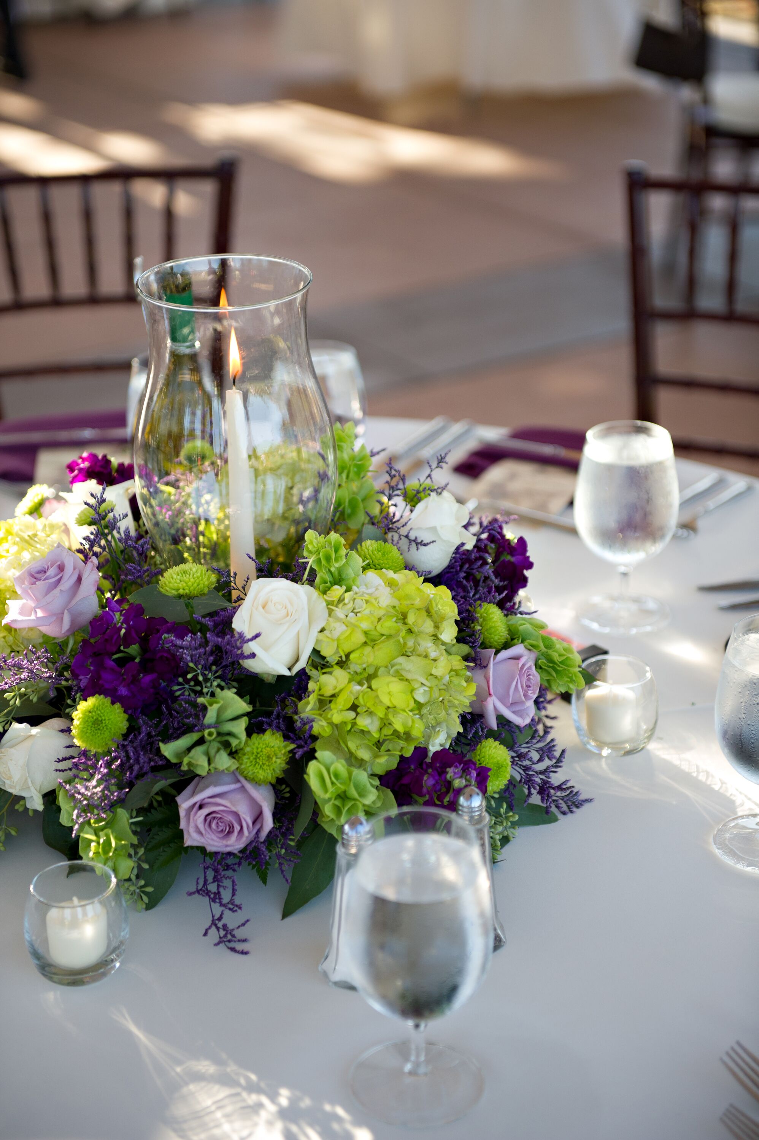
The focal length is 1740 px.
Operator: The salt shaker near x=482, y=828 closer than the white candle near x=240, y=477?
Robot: yes
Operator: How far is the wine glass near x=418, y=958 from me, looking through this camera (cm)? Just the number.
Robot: 92.8
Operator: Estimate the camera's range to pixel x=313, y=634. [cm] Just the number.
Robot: 109.7
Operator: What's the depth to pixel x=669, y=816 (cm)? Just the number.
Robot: 120.1
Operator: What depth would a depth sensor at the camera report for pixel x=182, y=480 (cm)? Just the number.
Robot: 118.8
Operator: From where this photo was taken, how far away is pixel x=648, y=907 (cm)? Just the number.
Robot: 112.1
